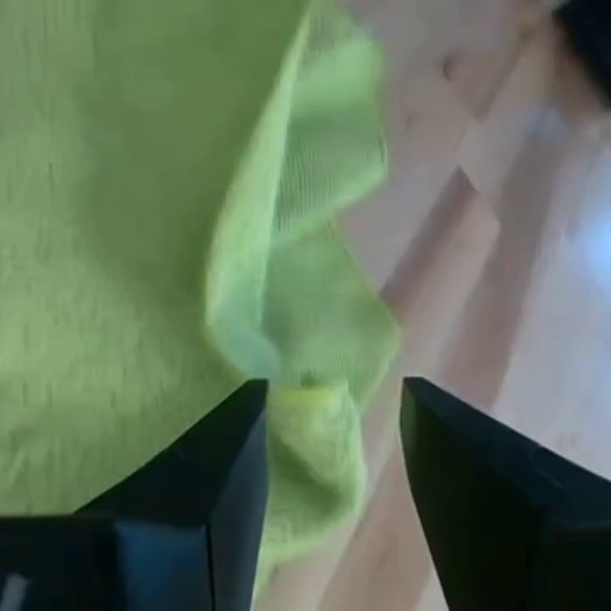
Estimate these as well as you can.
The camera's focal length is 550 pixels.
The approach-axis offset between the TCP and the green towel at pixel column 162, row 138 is 10.4cm.
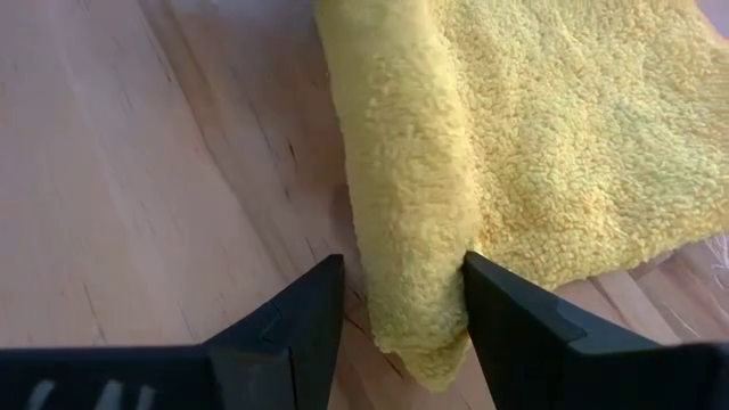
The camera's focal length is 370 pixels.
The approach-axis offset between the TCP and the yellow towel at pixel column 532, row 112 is 4.1cm.
